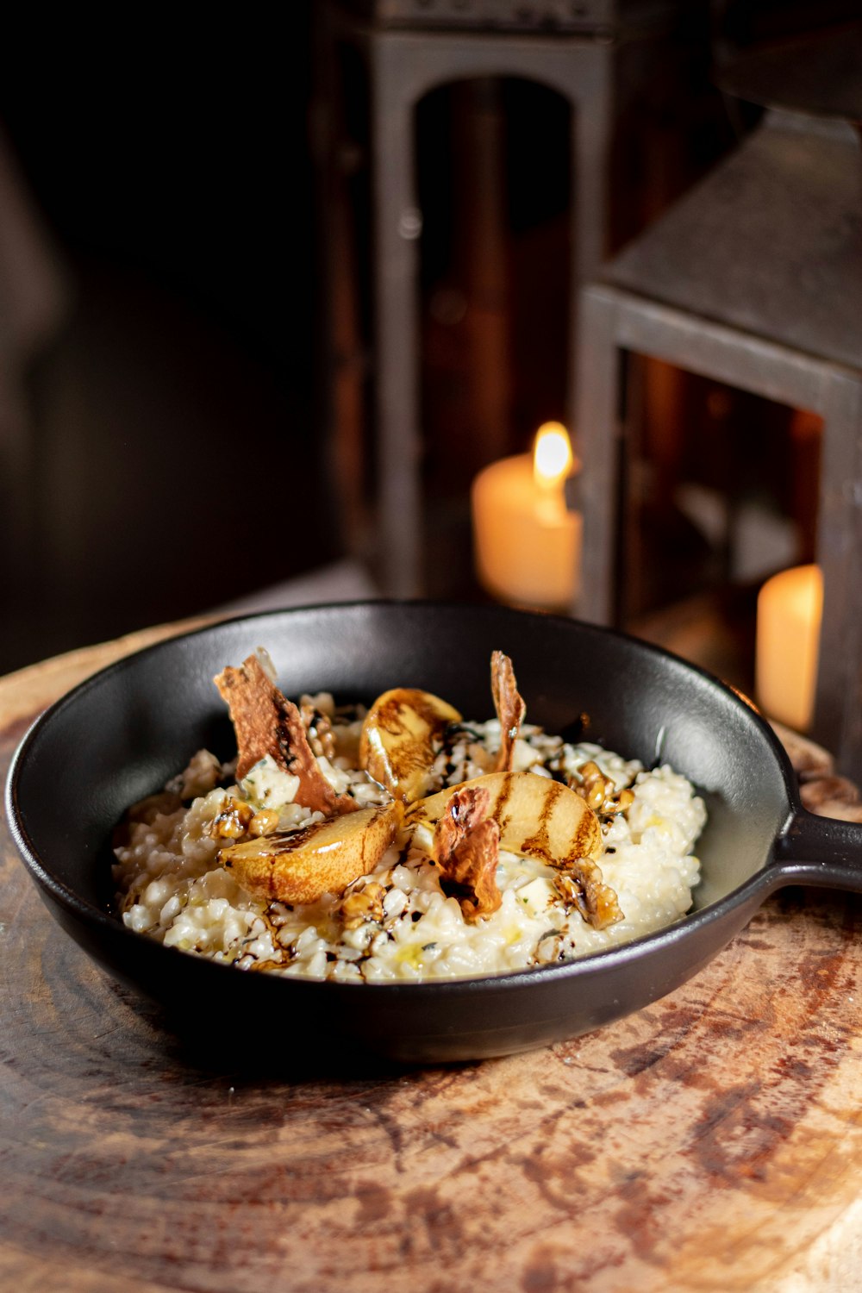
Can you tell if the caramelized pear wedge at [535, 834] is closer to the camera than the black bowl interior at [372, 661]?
Yes.
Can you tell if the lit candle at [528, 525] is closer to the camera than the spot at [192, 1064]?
No.
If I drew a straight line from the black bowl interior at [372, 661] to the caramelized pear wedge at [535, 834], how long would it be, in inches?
4.5 inches.
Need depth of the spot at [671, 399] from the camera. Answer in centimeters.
96.9 centimeters.
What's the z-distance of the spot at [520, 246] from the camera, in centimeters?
97.3 centimeters.
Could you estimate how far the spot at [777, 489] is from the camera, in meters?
0.971 meters.
